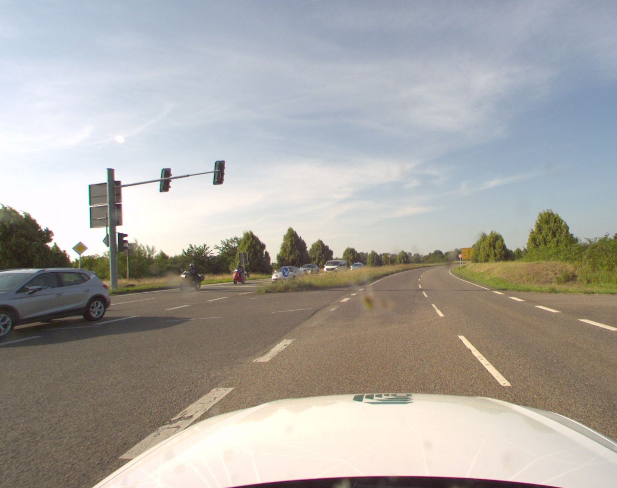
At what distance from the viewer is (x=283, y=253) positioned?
7832cm

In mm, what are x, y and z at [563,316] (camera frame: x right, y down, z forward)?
(7145, 1993, 8918)

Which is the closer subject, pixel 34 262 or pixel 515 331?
pixel 515 331

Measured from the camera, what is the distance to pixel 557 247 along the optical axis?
25.3 metres

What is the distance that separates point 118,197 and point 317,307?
17.1 m

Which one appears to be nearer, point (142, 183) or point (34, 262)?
point (142, 183)

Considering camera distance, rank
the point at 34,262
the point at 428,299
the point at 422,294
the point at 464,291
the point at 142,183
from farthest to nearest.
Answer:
the point at 34,262 → the point at 142,183 → the point at 464,291 → the point at 422,294 → the point at 428,299

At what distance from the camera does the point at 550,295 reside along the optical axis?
568 inches

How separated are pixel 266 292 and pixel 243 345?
13.0 meters

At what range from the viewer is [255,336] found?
816cm

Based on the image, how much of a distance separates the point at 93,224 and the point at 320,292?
15024 millimetres

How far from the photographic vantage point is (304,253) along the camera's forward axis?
77073 millimetres

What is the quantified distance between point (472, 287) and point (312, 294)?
9850 millimetres

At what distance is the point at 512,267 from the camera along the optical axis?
25.0 metres

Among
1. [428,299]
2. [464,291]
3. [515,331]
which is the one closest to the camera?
[515,331]

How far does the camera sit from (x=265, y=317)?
11.0 meters

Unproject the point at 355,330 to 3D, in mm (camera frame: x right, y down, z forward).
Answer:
(1096, 1961, 8125)

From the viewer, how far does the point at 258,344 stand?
7.30m

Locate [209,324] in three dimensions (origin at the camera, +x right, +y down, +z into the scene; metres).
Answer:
(-2.52, 2.11, 10.16)

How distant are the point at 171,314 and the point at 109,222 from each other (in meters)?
13.7

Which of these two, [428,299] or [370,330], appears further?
[428,299]

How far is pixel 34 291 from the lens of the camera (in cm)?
1022

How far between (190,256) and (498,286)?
61058 millimetres
